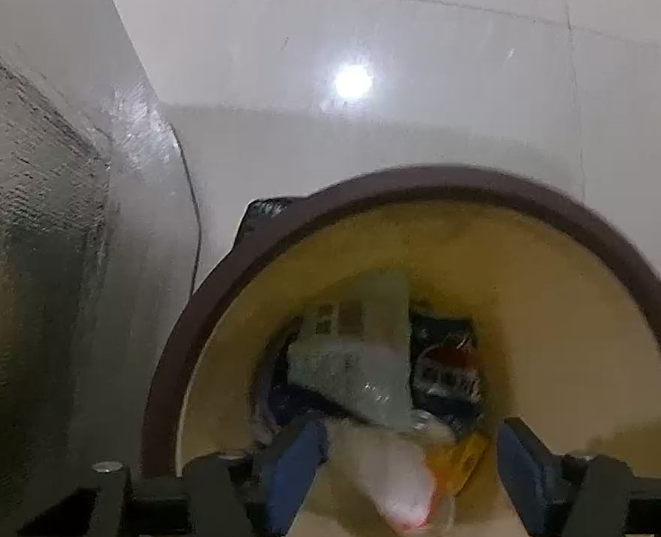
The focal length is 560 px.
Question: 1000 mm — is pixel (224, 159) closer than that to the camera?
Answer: yes

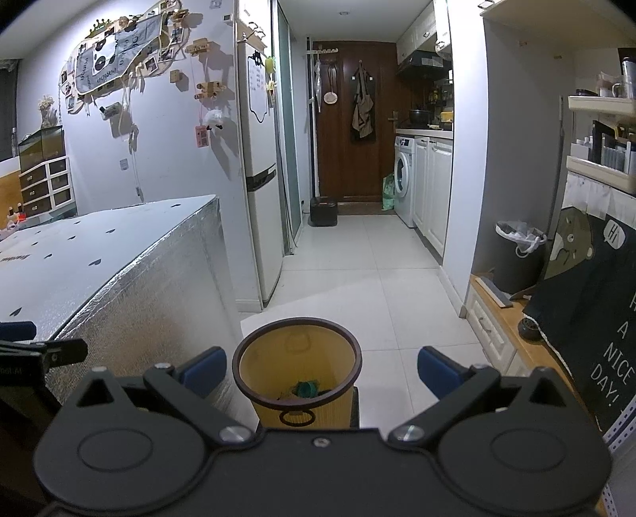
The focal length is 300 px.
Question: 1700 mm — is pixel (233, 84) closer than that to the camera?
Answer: yes

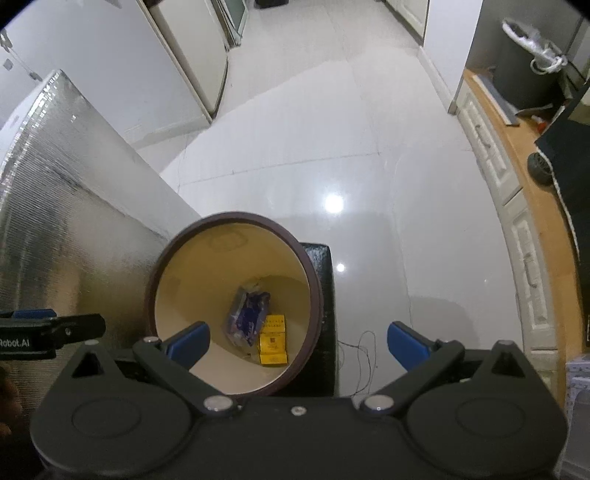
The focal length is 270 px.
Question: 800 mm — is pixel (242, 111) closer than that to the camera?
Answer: no

